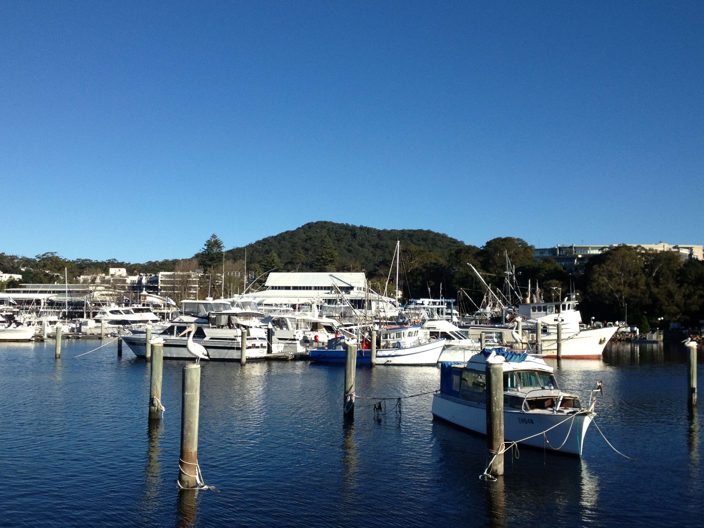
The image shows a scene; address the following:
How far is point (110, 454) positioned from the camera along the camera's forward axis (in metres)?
21.6

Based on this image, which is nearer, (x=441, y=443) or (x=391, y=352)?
(x=441, y=443)

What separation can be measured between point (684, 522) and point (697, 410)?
58.7 ft

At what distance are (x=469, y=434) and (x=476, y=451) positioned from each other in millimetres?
2655

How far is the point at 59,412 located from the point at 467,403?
737 inches

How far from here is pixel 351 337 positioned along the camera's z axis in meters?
59.1

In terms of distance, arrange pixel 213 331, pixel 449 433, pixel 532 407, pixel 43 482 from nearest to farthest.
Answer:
1. pixel 43 482
2. pixel 532 407
3. pixel 449 433
4. pixel 213 331

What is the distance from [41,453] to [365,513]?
40.3 feet

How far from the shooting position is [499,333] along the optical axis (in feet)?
204

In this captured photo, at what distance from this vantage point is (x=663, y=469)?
67.9 ft

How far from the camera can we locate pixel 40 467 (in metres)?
20.1

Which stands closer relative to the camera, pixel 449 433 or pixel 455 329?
pixel 449 433

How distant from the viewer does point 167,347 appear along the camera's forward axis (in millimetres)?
52175

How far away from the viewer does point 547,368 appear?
77.9 feet

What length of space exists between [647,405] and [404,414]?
526 inches

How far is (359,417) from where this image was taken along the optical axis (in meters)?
29.1

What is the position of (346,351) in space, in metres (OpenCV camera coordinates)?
(-0.23, 3.96, 28.30)

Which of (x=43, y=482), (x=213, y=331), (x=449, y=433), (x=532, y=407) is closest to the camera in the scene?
(x=43, y=482)

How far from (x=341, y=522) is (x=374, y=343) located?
1469 inches

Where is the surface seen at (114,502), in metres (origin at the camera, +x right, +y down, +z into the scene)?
(-6.42, 6.44, 16.84)

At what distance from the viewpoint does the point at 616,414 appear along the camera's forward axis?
30743 mm

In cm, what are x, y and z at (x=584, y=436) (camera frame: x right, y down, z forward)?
(803, 597, 2167)

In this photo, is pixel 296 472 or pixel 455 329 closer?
pixel 296 472
